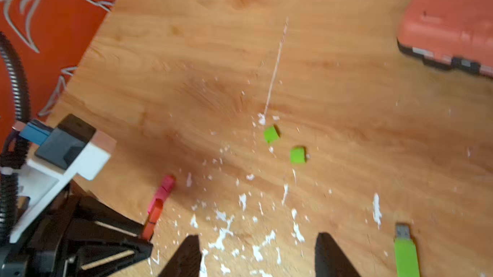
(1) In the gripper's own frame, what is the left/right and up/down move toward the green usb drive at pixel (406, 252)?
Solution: 14.0 cm to the right; 12.9 cm down
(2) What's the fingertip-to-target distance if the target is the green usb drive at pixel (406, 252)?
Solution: 21.0 cm
